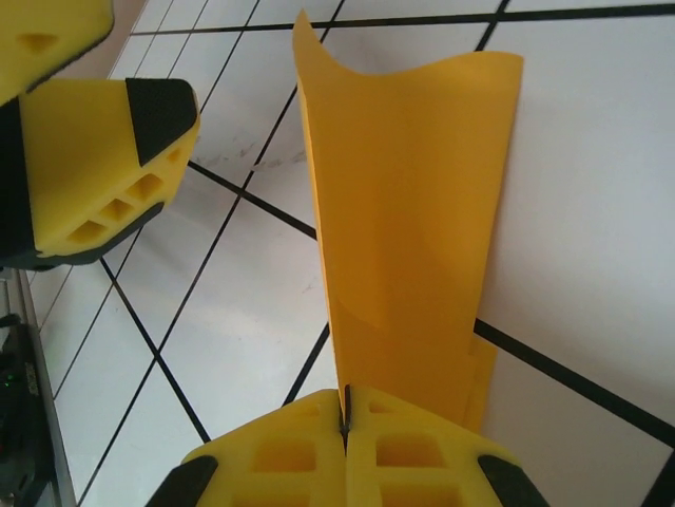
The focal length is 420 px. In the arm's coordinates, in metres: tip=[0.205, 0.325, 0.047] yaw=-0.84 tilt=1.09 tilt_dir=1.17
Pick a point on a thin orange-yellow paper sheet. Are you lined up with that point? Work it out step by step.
Thin orange-yellow paper sheet: pixel (408, 147)
Spot straight below the gripper: (429, 422)
Error right in the image ≈ 0.009 m, after correcting for the viewing angle (in raw pixels, the point is left of the landing spot)
Error up in the image ≈ 0.088 m
Image right, in the arm's axes = (cos(yaw), sin(yaw)) = (cos(-0.84), sin(-0.84)) = (0.667, -0.745)
Image up, in the arm's axes = (-sin(yaw), cos(yaw)) = (0.745, 0.667)
Move = error right * image right + error up * image up = 0.009 * (0.667, -0.745) + 0.088 * (0.745, 0.667) = (0.072, 0.052) m
Target = tip + move = (0.205, 0.325) + (0.072, 0.052) = (0.277, 0.377) m
Distance to move = sqrt(0.072^2 + 0.052^2) = 0.089 m
Lined up (within 0.02 m)? 0.089 >= 0.02, so no
